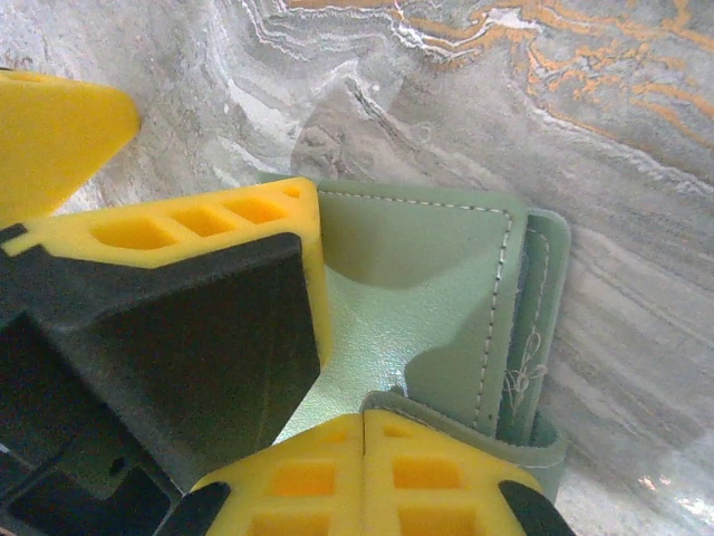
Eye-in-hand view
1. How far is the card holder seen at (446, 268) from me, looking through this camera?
9.1 centimetres.
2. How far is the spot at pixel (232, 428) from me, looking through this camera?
7.5 centimetres.
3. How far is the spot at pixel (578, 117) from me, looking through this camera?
8.2 centimetres.
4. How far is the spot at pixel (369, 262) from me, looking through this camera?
10.1 centimetres.
